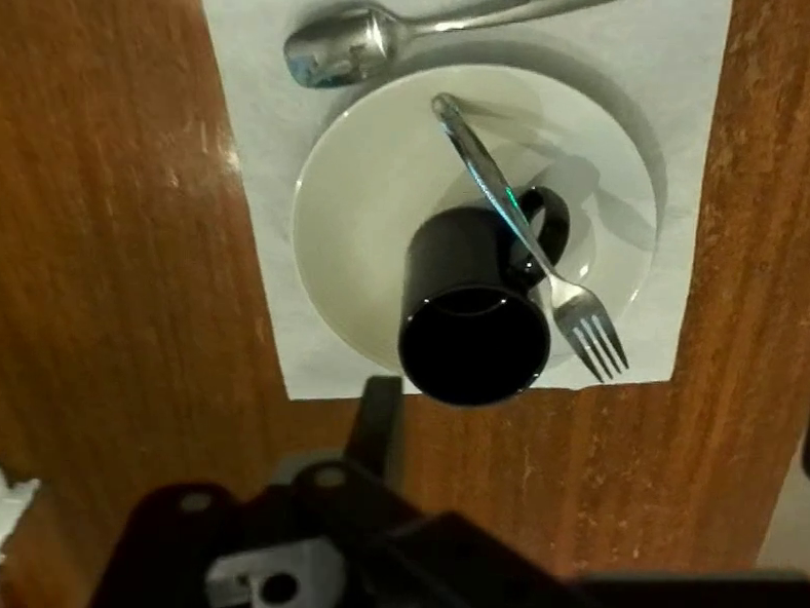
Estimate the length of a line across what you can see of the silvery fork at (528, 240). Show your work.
Physical span ≈ 17.9 cm
Edge pixels: (433, 99), (618, 373)
Span in the image = sqrt((618 - 433)^2 + (373 - 99)^2) = 331 px
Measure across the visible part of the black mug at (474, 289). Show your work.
Physical span ≈ 12.0 cm
Edge pixels: (474, 206), (474, 405)
Span in the image = 405 - 206 = 199 px
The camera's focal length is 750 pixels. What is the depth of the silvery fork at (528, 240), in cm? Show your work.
Depth = focal length * physical span / span in the image = 750 * 17.9 / 331 = 40.6 cm
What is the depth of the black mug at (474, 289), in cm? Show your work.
Depth = focal length * physical span / span in the image = 750 * 12.0 / 199 = 45.2 cm
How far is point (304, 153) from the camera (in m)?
0.44
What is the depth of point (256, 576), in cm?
11.2
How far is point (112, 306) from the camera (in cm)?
50.5
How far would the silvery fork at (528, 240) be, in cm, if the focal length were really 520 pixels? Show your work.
Depth = focal length * physical span / span in the image = 520 * 17.9 / 331 = 28.1 cm
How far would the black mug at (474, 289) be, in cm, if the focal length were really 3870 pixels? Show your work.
Depth = focal length * physical span / span in the image = 3870 * 12.0 / 199 = 233.4 cm
